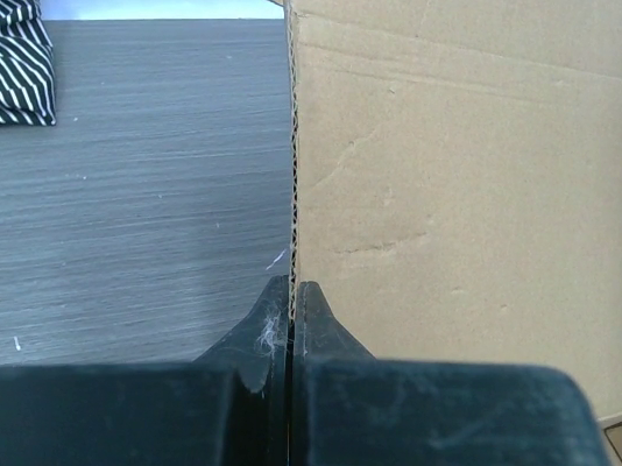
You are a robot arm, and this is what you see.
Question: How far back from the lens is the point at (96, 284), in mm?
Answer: 322

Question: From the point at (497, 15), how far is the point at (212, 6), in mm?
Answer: 406

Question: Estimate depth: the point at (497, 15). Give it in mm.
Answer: 222

